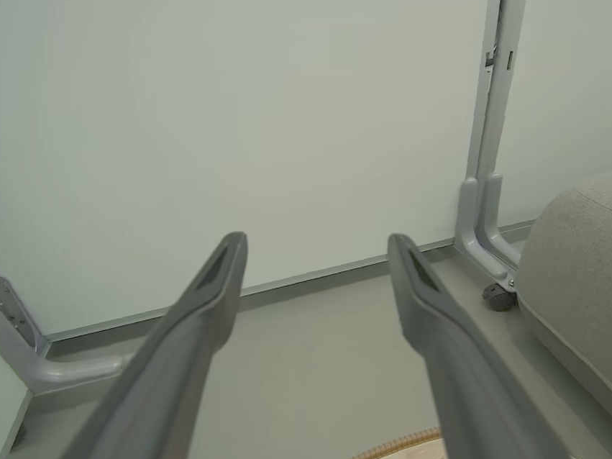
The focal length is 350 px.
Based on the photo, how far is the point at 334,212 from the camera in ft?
2.440

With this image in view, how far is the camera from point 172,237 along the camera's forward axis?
67.0 centimetres

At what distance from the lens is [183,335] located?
73 millimetres

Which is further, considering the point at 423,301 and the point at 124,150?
the point at 124,150

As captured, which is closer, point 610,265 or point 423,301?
point 423,301

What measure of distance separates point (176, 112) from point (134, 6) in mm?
155

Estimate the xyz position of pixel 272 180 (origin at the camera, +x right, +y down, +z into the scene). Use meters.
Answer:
(-0.063, -0.093, 0.673)

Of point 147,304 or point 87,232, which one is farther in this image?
point 147,304

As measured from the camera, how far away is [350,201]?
741 mm

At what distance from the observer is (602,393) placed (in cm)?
49.7

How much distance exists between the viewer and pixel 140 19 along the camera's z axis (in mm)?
498

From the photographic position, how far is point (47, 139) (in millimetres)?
537

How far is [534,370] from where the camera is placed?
2.066 ft

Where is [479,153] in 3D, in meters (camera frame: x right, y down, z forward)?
(0.386, -0.169, 0.778)

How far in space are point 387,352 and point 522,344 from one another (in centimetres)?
26.2

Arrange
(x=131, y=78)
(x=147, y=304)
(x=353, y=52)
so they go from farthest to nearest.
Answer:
(x=147, y=304)
(x=353, y=52)
(x=131, y=78)

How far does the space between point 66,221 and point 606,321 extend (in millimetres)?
840

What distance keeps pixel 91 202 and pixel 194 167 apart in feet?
0.603

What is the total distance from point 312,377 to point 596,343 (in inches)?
17.68

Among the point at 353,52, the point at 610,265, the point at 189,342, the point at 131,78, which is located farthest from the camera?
the point at 353,52

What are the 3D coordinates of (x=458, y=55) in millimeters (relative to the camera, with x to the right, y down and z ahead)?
(289, -329, 656)

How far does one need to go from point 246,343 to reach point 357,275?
1.051 ft

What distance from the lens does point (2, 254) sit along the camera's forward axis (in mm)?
597
